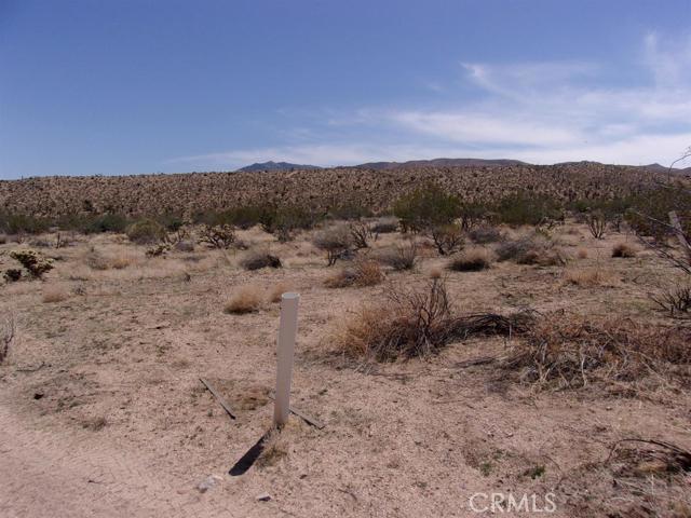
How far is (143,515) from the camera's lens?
3998 millimetres

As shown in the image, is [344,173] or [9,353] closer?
[9,353]

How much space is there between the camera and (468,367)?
22.1 feet

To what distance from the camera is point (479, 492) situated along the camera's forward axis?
4.09 m

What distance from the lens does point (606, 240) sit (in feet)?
73.8

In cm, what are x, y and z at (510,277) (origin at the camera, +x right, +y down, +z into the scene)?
(421, 48, 1322)

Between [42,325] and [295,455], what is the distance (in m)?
7.58

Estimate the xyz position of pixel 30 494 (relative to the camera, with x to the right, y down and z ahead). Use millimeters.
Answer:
(-2632, 1973, 4320)

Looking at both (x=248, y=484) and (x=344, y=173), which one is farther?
(x=344, y=173)

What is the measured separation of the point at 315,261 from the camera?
1873 centimetres

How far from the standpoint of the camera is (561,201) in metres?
45.3

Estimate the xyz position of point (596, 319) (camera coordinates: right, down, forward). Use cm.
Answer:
(355, 86, 731)

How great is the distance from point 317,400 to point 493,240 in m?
16.1

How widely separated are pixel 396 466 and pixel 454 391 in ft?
5.65

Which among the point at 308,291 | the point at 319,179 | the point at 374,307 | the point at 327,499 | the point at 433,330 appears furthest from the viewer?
the point at 319,179

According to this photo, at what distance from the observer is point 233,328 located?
9.77 metres

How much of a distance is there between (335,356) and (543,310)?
4040 millimetres

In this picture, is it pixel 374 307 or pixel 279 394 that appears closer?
pixel 279 394

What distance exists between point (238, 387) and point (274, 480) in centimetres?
240

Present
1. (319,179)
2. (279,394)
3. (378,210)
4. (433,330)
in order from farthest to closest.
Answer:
(319,179), (378,210), (433,330), (279,394)

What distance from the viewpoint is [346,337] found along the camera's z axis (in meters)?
7.89

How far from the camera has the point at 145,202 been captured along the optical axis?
53594 mm

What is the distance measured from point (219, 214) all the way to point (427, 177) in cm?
3386
